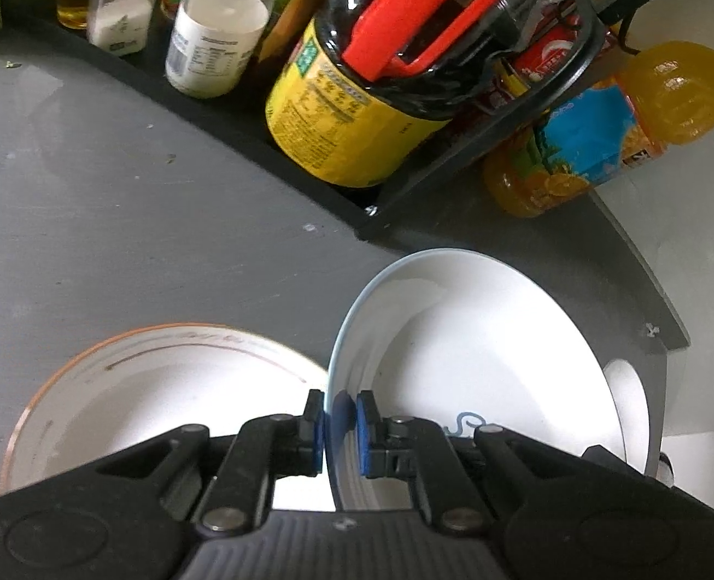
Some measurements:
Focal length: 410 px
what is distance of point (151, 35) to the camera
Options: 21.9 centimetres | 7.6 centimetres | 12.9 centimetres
21.9 centimetres
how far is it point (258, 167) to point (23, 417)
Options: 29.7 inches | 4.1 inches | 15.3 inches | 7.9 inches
7.9 inches
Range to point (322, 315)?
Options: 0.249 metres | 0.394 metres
0.249 metres
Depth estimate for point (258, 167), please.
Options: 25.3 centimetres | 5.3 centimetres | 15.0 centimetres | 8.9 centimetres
25.3 centimetres
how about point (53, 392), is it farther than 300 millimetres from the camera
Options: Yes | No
No
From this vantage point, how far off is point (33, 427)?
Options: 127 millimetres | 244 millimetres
127 millimetres
